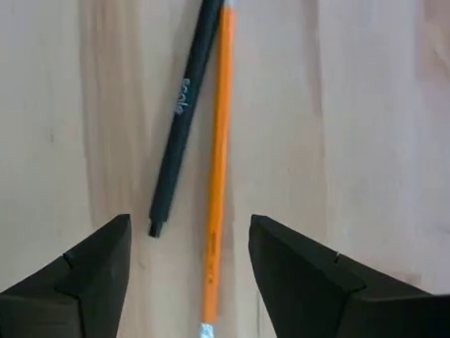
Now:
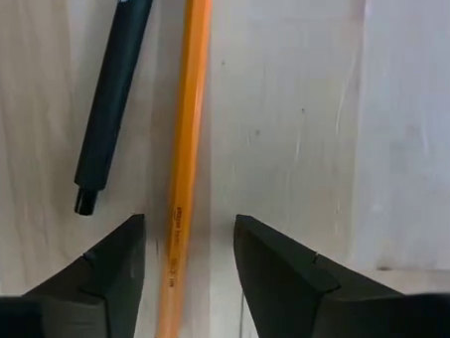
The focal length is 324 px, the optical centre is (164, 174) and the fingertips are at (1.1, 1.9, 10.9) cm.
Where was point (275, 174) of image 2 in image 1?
[276, 204]
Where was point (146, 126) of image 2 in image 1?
[191, 179]
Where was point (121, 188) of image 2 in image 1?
[177, 220]
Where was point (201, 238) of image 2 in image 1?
[228, 251]
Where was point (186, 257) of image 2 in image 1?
[219, 264]
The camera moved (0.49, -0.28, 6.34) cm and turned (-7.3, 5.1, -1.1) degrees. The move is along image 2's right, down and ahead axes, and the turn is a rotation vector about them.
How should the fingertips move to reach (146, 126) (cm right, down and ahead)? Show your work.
In image 1: (191, 179)
Lens distortion: small
Corrected for the turn = (191, 179) rotated by (7.3, -5.1, 1.1) degrees = (162, 138)
Parallax in x = 162 - 146 = 16 px
Pixels from centre = 162 - 164 = -2 px
Depth = (focal length × move right - pixels from centre × move ahead) / parallax = (324 × 0.49 - (-2) × 6.34) / 16 = (158.76 - (-12.68)) / 16 = 171.44 / 16 = 10.7 cm
Right of the camera = (x - centre x) × depth / focal length = (146 - 164) × 10.7 / 324 = -0.6 cm
Down from the camera = (y - centre y) × depth / focal length = (126 - 174) × 10.7 / 324 = -1.6 cm
Offset = (right, down, depth) - fingertips = (-0.6, -1.6, 10.7) - (1.1, 1.9, 10.9) = (-1.7, -3.5, -0.2) cm
Between the fingers? no
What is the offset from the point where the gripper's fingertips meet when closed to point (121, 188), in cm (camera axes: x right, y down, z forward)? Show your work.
In image 1: (177, 220)
Lens distortion: small
Corrected for the turn = (177, 220) rotated by (7.3, -5.1, 1.1) degrees = (148, 178)
Parallax in x = 148 - 121 = 27 px
Pixels from centre = 148 - 164 = -16 px
Depth = (focal length × move right - pixels from centre × move ahead) / parallax = (324 × 0.49 - (-16) × 6.34) / 27 = (158.76 - (-101.44)) / 27 = 260.2 / 27 = 9.6 cm
Right of the camera = (x - centre x) × depth / focal length = (121 - 164) × 9.6 / 324 = -1.3 cm
Down from the camera = (y - centre y) × depth / focal length = (188 - 174) × 9.6 / 324 = 0.4 cm
Offset = (right, down, depth) - fingertips = (-1.3, 0.4, 9.6) - (1.1, 1.9, 10.9) = (-2.4, -1.5, -1.3) cm
Between the fingers? maybe
